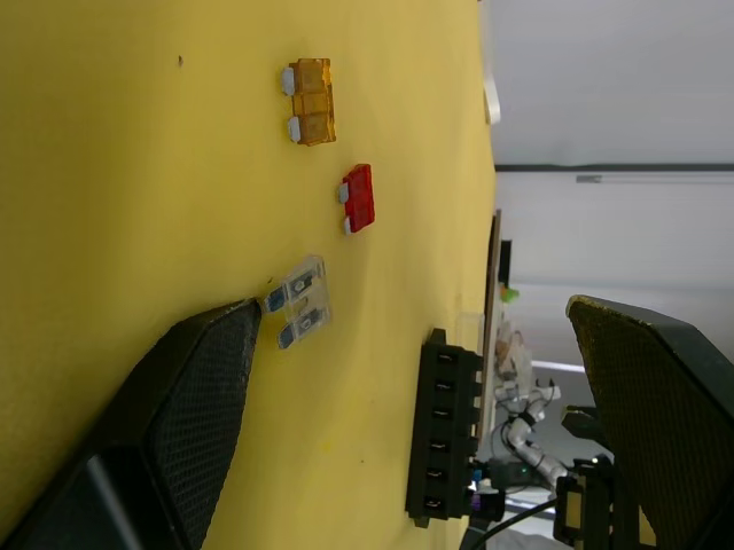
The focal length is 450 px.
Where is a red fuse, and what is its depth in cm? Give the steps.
Position in the image: (356, 189)
Edge pixels: (353, 169), (358, 230)
Size in the image = sqrt((358 - 353)**2 + (230 - 169)**2) = 61 px
Real size ~ 1.8 cm
Distance from the camera = focal length * real size / size in the image = 450 * 1.8 / 61 = 13.3 cm
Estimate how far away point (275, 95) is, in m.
0.100
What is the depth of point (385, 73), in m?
0.166
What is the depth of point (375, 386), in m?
0.174
